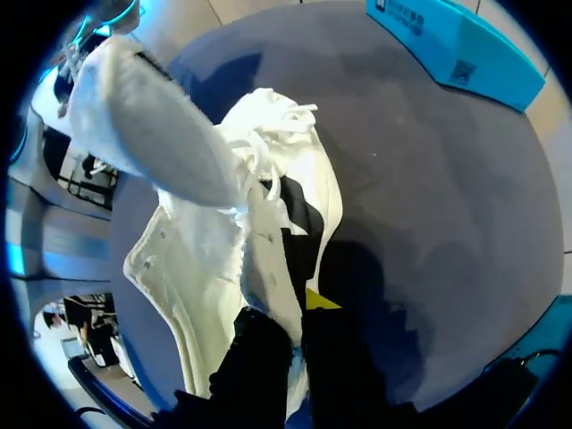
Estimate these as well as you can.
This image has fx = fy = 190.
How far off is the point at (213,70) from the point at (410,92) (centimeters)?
36.7
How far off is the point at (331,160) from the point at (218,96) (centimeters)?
22.4
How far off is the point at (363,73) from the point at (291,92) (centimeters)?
10.7
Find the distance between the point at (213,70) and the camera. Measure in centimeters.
26.7
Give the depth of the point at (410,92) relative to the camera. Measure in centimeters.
17.4
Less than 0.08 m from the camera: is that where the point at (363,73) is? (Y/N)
N.
